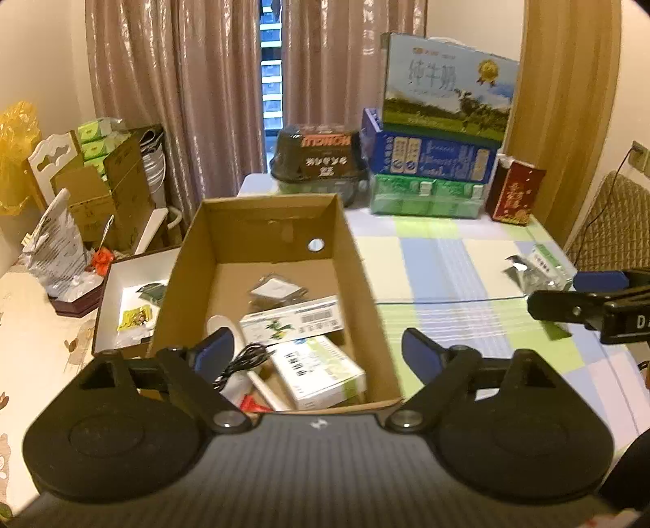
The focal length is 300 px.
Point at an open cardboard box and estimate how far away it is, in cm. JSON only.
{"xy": [358, 260], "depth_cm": 34.2}
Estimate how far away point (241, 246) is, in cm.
49.7
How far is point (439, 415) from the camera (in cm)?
6.0
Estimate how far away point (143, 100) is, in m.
1.304
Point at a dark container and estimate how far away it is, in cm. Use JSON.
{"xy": [321, 156], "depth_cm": 57.3}
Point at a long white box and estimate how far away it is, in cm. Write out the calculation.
Location: (293, 319)
Edges: (243, 333), (340, 312)
Size in the image = √((340 - 243)² + (333 - 312)²) = 99 px
True size ≈ 12.5 cm
Distance = focal length × true size / size in the image = 300 × 12.5 / 99 = 37.9 cm
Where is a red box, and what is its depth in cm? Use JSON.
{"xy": [514, 195], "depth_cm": 59.1}
